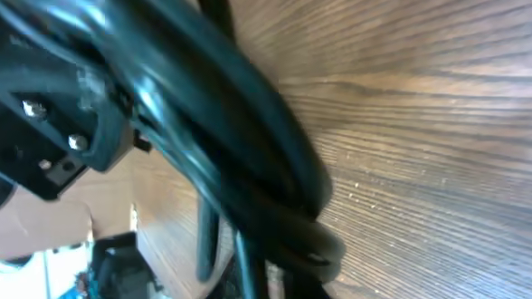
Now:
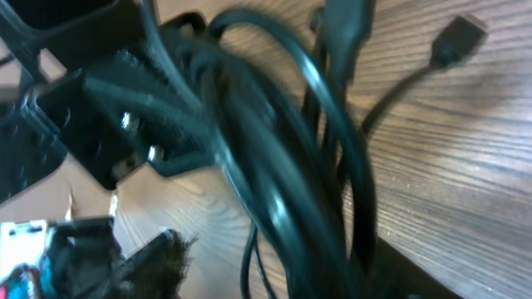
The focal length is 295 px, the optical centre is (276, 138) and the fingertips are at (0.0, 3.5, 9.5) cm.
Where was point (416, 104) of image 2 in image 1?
[442, 75]
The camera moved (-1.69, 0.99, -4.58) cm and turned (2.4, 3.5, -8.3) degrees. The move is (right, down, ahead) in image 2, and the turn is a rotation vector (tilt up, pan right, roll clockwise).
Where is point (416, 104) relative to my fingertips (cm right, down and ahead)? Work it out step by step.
Same point in image 1: (442, 75)
Lens distortion: small
Without the rotation = (442, 75) rotated by (-2.4, -3.5, 8.3) degrees = (424, 112)
Parallax in x = 424 - 416 = 8 px, too small to triangulate
Estimated depth ≈ 22.6 cm
Right of the camera ≈ 10.9 cm
Down from the camera ≈ -2.6 cm
From the fingertips = (right, down, depth) - fingertips = (10.9, -2.6, 22.6) - (0.0, 3.5, 9.5) = (10.9, -6.1, 13.1) cm
Is that point where the fingertips would close? no
